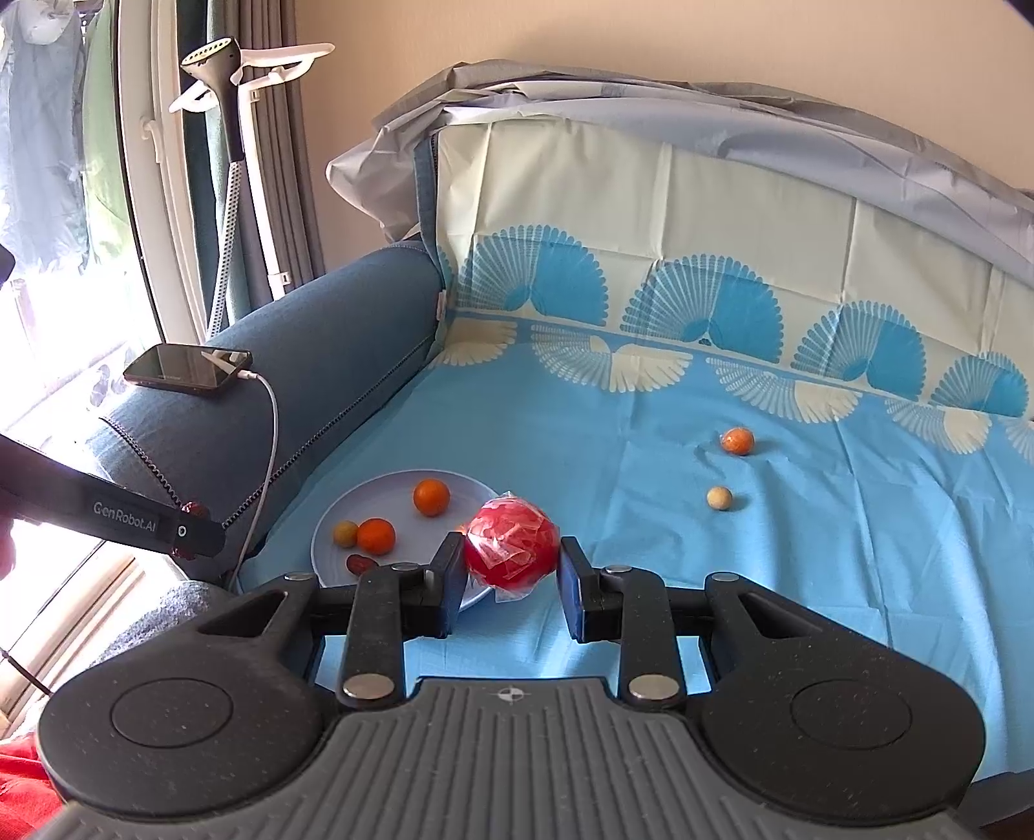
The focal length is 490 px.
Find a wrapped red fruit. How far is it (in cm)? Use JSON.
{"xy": [512, 545], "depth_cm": 12.8}
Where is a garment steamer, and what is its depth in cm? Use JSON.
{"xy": [214, 72], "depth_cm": 57.5}
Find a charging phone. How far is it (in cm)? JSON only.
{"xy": [188, 367], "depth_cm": 44.5}
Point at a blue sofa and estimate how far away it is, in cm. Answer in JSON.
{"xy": [337, 336], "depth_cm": 60.4}
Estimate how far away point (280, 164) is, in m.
0.922
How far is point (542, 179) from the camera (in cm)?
72.9
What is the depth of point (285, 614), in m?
0.077
